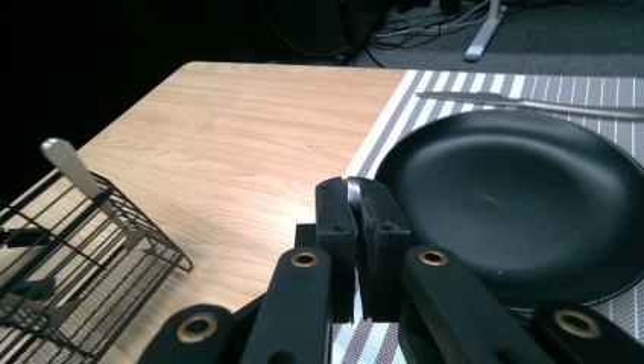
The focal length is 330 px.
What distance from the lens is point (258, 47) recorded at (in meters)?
1.660

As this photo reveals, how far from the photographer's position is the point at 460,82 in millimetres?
426

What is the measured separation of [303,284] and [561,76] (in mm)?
456

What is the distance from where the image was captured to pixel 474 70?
1.463 metres

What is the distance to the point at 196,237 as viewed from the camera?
36.3cm

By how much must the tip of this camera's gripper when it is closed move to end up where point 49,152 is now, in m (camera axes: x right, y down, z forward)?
(-0.161, -0.023, 0.071)

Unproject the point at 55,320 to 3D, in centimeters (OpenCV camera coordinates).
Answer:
(-22.4, 11.7, 27.6)

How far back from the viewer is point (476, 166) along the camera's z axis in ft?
1.048

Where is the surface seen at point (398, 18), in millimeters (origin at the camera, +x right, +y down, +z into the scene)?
(461, -975, 1964)

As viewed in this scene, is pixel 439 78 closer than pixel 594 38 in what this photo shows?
Yes

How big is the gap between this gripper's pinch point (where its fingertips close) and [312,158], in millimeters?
293

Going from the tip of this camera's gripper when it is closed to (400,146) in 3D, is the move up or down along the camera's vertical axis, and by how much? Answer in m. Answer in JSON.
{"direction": "up", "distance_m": 0.043}

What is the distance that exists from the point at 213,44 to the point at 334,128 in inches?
56.07

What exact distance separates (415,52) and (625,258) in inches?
65.12

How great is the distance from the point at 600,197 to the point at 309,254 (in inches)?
11.79

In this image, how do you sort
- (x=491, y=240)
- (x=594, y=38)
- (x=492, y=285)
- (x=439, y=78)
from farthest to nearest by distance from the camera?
(x=594, y=38)
(x=439, y=78)
(x=491, y=240)
(x=492, y=285)

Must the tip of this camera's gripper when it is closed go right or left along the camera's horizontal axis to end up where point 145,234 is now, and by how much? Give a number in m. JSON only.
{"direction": "left", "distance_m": 0.171}

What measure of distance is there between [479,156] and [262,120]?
0.978 feet

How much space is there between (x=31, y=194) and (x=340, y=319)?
30.4cm

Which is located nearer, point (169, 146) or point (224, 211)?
point (224, 211)

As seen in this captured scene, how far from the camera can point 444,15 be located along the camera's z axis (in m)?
1.852

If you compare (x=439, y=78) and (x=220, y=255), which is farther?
(x=439, y=78)

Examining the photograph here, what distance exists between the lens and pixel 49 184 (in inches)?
10.77

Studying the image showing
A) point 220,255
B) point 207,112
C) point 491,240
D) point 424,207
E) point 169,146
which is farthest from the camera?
point 207,112

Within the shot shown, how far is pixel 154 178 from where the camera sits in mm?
457

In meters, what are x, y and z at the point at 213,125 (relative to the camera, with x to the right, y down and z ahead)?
(-0.167, -0.088, 0.510)

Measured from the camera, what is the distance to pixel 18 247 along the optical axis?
1.361ft
